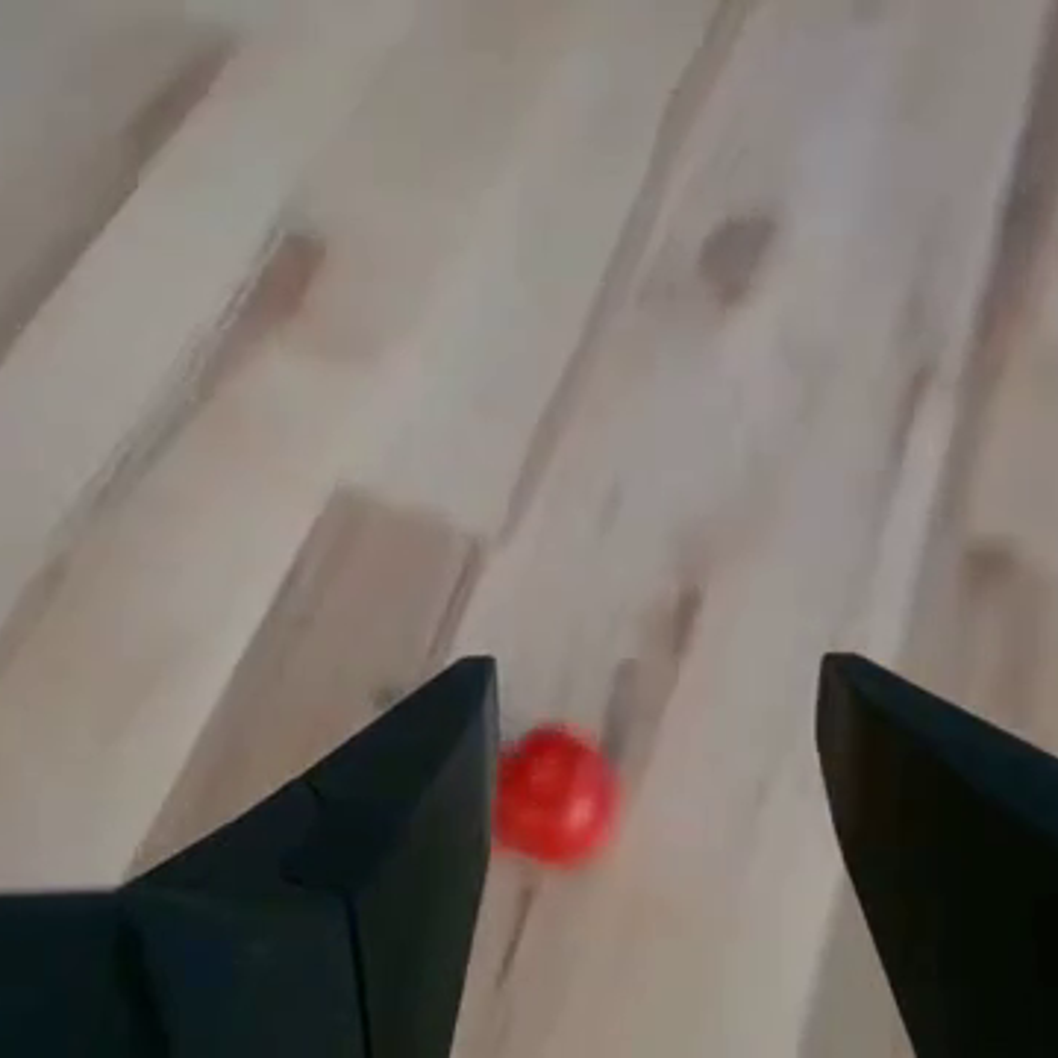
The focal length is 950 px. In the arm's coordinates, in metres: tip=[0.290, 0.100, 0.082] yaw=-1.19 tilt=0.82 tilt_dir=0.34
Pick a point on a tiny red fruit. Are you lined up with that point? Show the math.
Tiny red fruit: pixel (559, 794)
Going straight down, the gripper lands at: (596, 826)
Offset right in the image ≈ -0.007 m
Offset up in the image ≈ 0.006 m
Image right, in the arm's axes = (cos(yaw), sin(yaw)) = (cos(-1.19), sin(-1.19)) = (0.372, -0.928)
Image up, in the arm's axes = (-sin(yaw), cos(yaw)) = (0.928, 0.372)
Move = offset right · image right + offset up · image up = -0.007 · (0.372, -0.928) + 0.006 · (0.928, 0.372) = (0.003, 0.009) m
New position = tip + move = (0.290, 0.100) + (0.003, 0.009) = (0.293, 0.109) m
Distance to move = √(0.003² + 0.009²) = 0.009 m
Lined up (within 0.02 m)? 0.009 < 0.02, so yes
